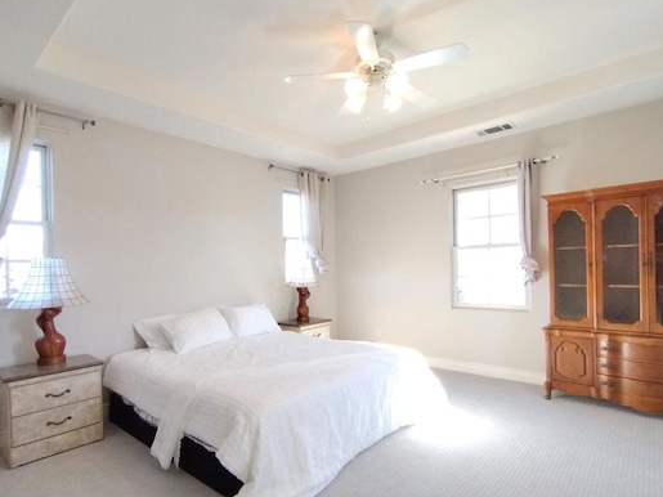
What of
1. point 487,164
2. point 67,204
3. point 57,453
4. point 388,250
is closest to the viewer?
point 57,453

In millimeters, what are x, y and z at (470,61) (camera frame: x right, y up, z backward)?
(1070, 1431, -3063)

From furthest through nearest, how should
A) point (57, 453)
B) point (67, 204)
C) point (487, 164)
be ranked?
1. point (487, 164)
2. point (67, 204)
3. point (57, 453)

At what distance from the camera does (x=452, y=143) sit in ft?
14.4

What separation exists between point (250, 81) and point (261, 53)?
1.45ft

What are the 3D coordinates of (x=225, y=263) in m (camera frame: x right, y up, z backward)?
(-1.19, -0.18, -4.34)

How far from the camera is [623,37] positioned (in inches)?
111

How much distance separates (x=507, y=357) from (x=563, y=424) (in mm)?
1174

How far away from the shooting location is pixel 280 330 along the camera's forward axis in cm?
423

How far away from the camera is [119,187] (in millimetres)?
3512

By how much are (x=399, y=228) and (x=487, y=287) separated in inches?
52.1

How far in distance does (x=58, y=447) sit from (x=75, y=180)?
6.79ft

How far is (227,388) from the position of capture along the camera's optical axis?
2.24 m

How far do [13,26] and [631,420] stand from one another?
196 inches

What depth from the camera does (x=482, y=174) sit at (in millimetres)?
4344

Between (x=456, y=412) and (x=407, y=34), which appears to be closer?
(x=407, y=34)

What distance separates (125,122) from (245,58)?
1.41 meters

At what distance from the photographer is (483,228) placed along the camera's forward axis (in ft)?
14.5

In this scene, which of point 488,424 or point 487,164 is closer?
point 488,424

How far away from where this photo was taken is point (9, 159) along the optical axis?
2875mm

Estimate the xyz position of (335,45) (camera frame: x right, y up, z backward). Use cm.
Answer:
(3, 142, -281)

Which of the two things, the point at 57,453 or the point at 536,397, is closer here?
the point at 57,453

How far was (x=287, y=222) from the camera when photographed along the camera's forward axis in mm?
5165
